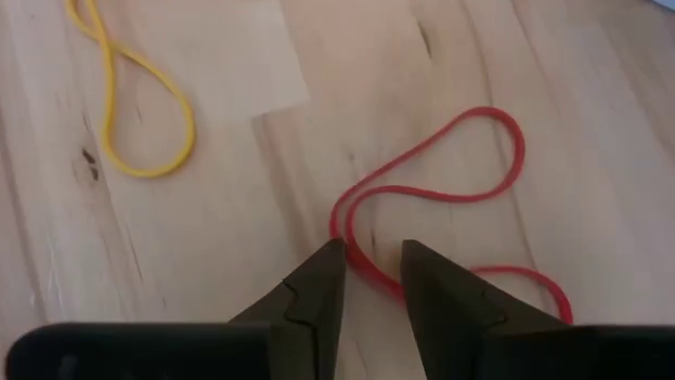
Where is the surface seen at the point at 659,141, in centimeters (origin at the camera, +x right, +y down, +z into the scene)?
(11.0, -1.7, 11.7)

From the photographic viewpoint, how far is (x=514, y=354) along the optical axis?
50mm

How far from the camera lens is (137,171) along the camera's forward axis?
110 millimetres

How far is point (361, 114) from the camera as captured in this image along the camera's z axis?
115 mm

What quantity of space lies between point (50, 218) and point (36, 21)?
0.065 metres

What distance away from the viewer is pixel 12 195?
108 mm

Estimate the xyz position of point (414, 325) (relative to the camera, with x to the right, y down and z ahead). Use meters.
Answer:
(0.020, 0.036, 0.093)

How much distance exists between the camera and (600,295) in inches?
4.35

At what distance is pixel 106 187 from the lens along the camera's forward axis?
0.360 ft

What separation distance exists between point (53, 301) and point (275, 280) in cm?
6.6

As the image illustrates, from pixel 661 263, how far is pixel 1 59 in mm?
223

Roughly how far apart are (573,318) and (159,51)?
0.522 feet

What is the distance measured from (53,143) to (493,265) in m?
0.144

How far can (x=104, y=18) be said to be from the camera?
117 millimetres

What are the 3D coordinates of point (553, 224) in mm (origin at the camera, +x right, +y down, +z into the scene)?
(70, 11, 113)

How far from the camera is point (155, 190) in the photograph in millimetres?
110

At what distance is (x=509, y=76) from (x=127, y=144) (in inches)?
5.03

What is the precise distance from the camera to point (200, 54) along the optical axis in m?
0.116
